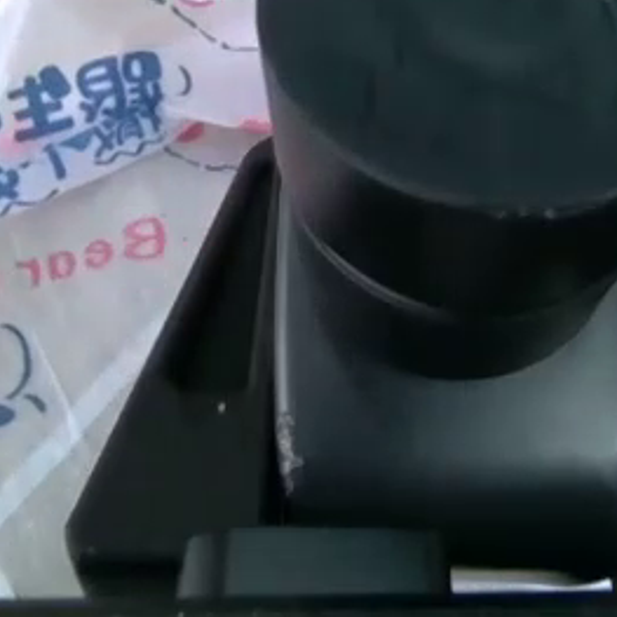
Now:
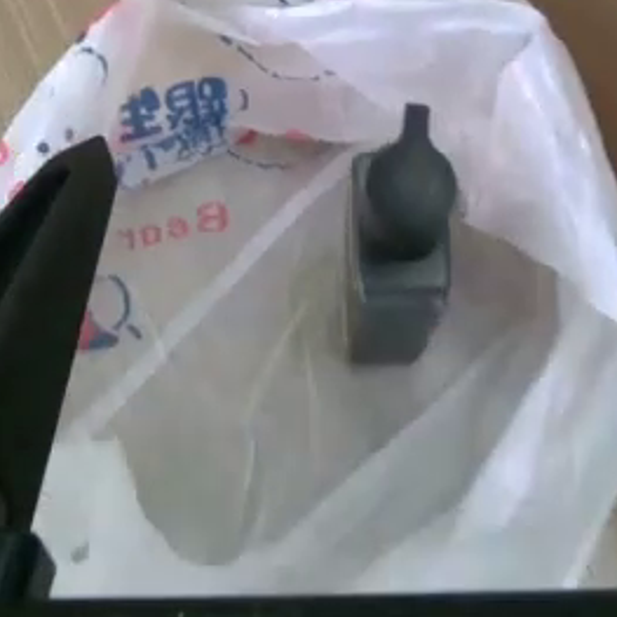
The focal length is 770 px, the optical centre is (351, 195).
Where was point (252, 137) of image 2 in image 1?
[198, 130]
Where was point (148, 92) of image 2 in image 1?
[53, 73]
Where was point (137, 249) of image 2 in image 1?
[42, 286]
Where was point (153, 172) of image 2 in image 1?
[63, 181]
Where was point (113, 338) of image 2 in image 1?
[7, 413]
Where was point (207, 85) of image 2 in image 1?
[136, 62]
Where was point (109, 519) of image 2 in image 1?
out of view
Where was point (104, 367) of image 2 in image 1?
out of view
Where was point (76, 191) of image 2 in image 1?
on the gripper
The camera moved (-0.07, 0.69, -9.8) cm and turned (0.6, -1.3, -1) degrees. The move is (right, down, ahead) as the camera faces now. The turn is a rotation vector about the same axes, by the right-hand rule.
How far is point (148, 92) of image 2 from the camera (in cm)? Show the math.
In image 1: (53, 73)
Lens distortion: small
Corrected for the turn = (53, 73) rotated by (-0.6, 1.3, 1) degrees = (75, 77)
Parallax in x = 75 - 148 = -73 px
Pixels from centre = 75 - 351 = -276 px
Depth = (focal length * move right - pixels from centre * move ahead) / parallax = (770 * (-0.07) - (-276) * (-9.8)) / (-73) = (-53.9 - 2704.8) / (-73) = -2758.7 / (-73) = 37.8 cm
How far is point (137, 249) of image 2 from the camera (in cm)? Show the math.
In image 1: (42, 286)
Lens distortion: small
Corrected for the turn = (42, 286) rotated by (-0.6, 1.3, 1) degrees = (60, 288)
Parallax in x = 60 - 137 = -77 px
Pixels from centre = 60 - 351 = -291 px
Depth = (focal length * move right - pixels from centre * move ahead) / parallax = (770 * (-0.07) - (-291) * (-9.8)) / (-77) = (-53.9 - 2851.8) / (-77) = -2905.7 / (-77) = 37.7 cm
